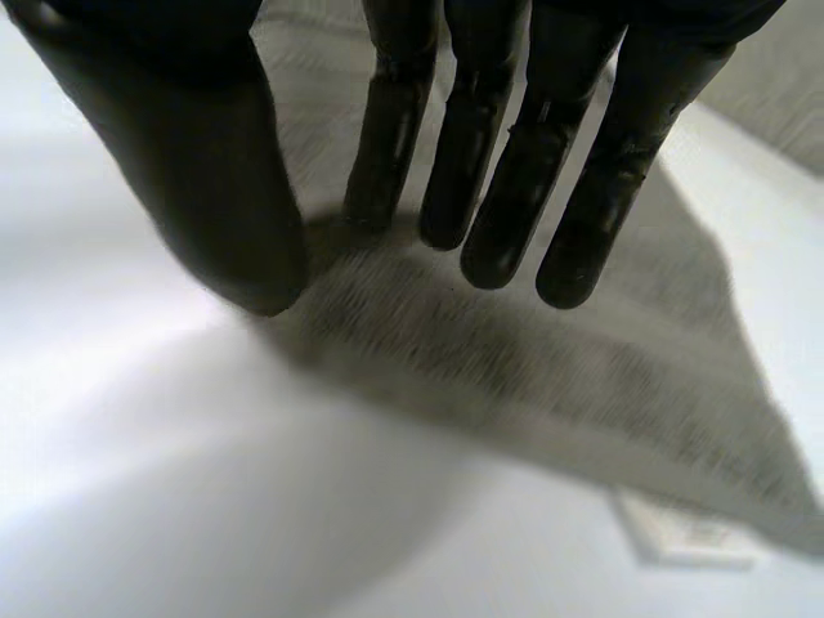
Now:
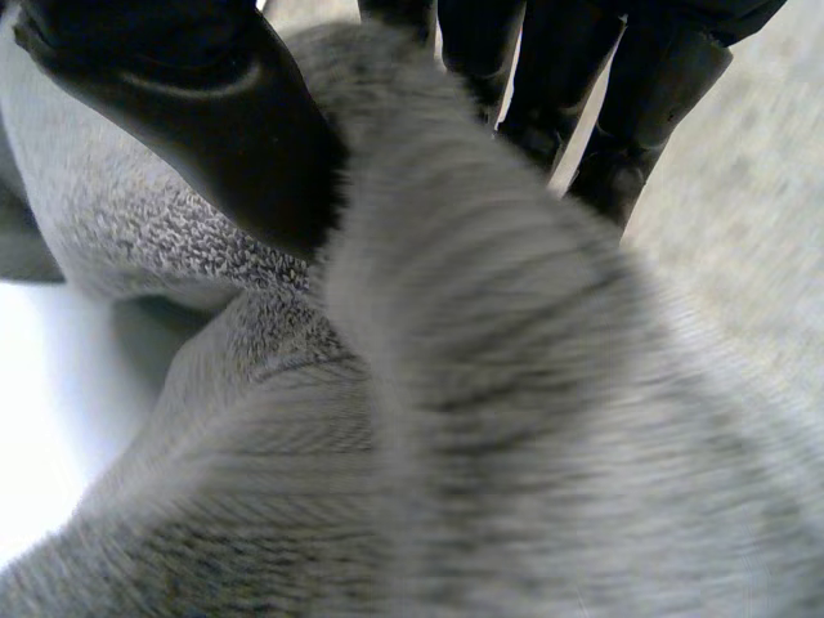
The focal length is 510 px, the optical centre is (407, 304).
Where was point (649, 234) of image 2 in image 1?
out of view
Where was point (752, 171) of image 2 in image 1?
out of view
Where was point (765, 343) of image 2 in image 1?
out of view
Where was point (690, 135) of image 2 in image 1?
out of view
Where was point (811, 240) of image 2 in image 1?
out of view
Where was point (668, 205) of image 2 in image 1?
out of view
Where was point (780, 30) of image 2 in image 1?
out of view
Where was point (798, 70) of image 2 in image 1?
out of view
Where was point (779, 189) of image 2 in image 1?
out of view
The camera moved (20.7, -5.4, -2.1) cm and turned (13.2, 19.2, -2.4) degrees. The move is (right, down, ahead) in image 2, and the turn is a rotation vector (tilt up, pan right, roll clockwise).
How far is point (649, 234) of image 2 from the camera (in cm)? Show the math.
In image 1: out of view, so can't triangulate
Depth ≈ 58.4 cm
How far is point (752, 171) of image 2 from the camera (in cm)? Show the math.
In image 1: out of view, so can't triangulate
Depth ≈ 52.9 cm
